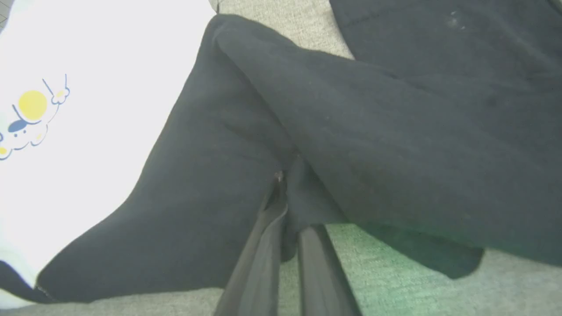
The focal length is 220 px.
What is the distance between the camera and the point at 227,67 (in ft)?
0.44

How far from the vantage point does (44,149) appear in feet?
0.49

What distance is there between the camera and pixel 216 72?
13.4 centimetres

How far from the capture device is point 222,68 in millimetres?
134
